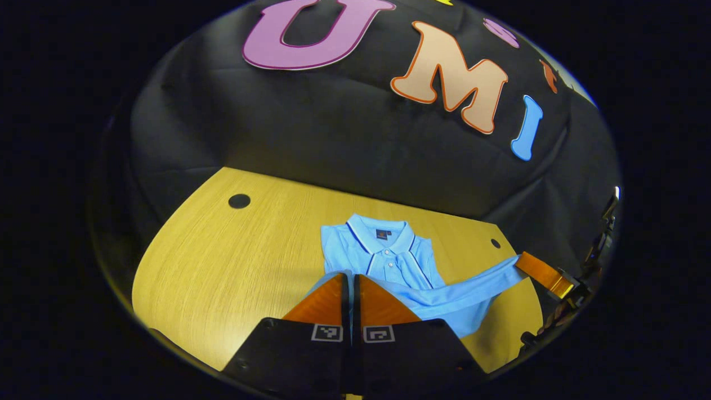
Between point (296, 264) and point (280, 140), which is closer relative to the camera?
point (296, 264)

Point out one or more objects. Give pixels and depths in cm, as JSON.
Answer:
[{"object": "black cloth wall", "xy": [332, 138], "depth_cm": 36.6}]

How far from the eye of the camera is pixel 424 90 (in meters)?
0.286

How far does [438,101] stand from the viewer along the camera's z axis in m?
0.300

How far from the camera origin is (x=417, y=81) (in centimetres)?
27.4

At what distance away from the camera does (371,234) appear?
36.6cm

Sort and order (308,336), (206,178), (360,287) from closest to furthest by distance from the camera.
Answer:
(308,336) < (360,287) < (206,178)

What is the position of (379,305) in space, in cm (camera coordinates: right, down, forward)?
(1.5, 7.3, 9.2)

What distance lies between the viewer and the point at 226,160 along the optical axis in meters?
0.387

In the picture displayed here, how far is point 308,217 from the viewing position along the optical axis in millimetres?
371

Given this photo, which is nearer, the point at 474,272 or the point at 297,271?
the point at 297,271

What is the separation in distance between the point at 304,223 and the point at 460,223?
0.479 m

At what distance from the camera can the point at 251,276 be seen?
225 millimetres

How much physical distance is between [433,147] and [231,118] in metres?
0.483

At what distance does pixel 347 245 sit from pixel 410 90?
0.372 m

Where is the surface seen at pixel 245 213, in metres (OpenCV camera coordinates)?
(-0.230, 0.031, 0.326)

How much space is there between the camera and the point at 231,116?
0.300 m

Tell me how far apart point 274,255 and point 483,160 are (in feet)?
1.784
